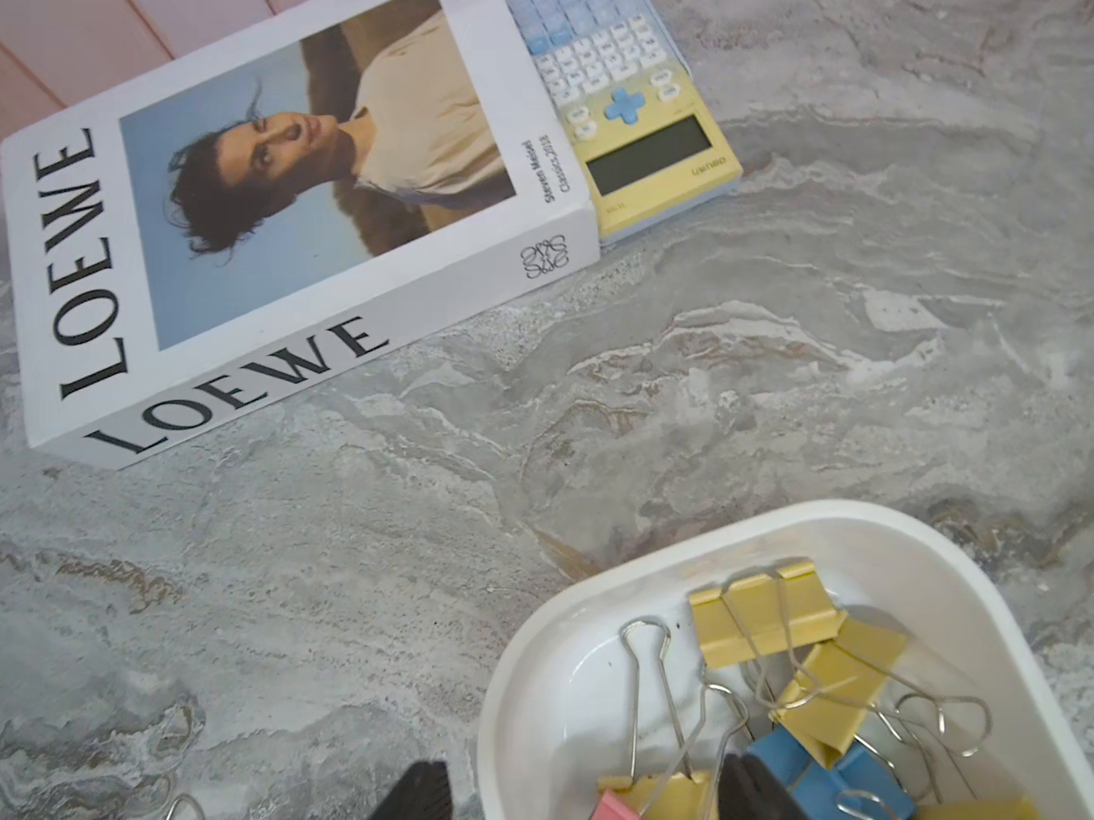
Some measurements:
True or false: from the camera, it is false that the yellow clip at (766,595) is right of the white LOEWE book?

false

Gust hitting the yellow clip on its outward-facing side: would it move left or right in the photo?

left

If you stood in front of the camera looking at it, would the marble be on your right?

no

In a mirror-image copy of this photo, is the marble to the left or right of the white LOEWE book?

left

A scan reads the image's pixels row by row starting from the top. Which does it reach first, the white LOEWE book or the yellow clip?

the white LOEWE book

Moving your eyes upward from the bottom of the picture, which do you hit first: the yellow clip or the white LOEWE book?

the yellow clip

